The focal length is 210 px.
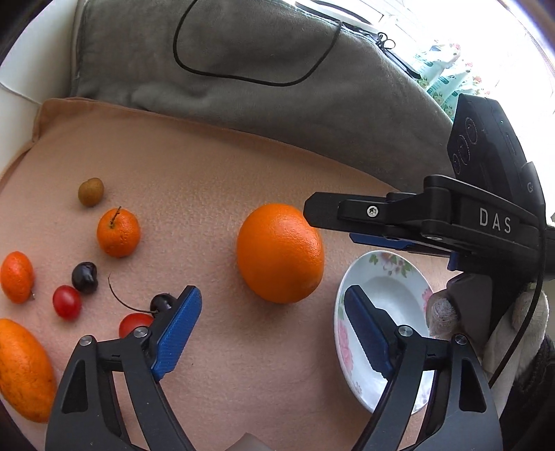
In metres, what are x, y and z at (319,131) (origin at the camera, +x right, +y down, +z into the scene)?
(0.057, -0.124, 0.243)

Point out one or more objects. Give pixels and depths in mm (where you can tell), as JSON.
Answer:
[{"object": "grey blanket", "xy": [243, 86], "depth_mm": 202}, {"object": "mandarin", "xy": [118, 232], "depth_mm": 124}, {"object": "floral white plate", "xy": [381, 298], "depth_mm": 206}, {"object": "large orange", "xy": [280, 252], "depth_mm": 135}, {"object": "peach cloth", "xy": [215, 180], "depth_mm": 213}, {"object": "brown longan", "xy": [91, 192]}]

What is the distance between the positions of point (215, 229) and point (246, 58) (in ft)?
0.61

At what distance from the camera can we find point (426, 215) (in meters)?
0.06

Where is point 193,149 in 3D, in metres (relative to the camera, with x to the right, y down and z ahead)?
(-0.093, -0.094, 0.223)

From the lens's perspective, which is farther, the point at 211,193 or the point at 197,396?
the point at 211,193

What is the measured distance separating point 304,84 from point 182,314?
0.24 metres

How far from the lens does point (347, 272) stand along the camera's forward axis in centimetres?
17.6

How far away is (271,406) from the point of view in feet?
0.39

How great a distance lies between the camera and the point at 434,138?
243 millimetres

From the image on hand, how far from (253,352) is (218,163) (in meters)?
0.19

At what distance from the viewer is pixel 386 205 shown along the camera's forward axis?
0.270 feet

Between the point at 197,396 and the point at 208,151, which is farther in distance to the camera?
the point at 208,151

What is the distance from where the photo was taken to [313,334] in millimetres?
165

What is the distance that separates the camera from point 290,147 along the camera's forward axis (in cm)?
27.2

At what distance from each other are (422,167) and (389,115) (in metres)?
0.14

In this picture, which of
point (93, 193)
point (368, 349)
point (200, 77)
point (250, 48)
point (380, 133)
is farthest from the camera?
point (380, 133)

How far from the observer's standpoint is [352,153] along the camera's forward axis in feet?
0.91
